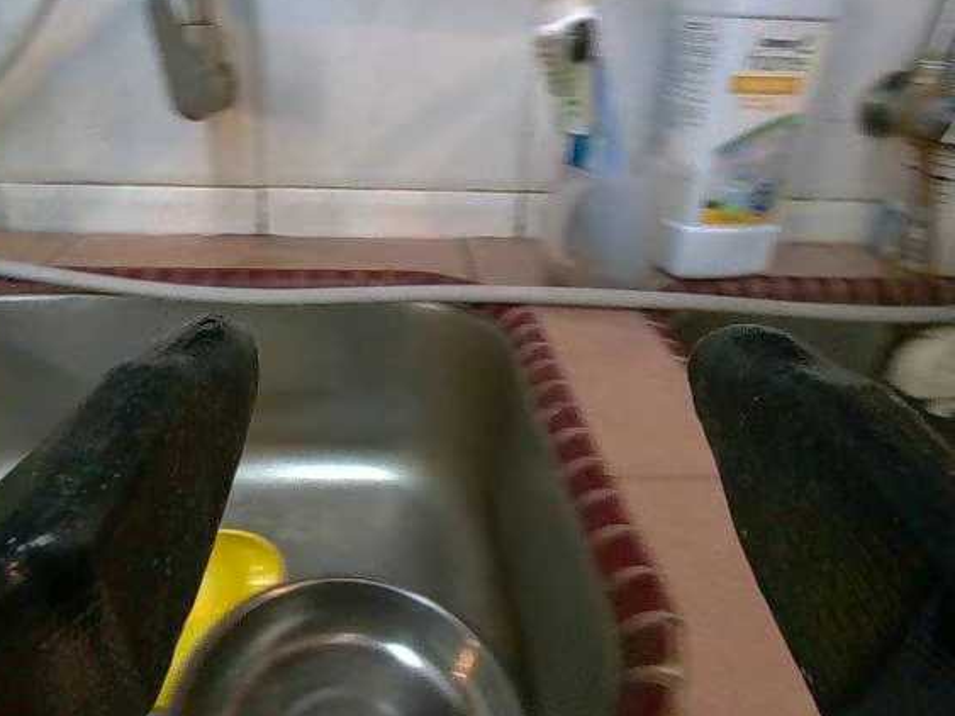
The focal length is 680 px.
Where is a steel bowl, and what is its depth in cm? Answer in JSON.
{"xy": [336, 660], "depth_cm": 34.8}
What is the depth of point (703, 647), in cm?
20.2
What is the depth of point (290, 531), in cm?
44.1
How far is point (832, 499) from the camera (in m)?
0.069
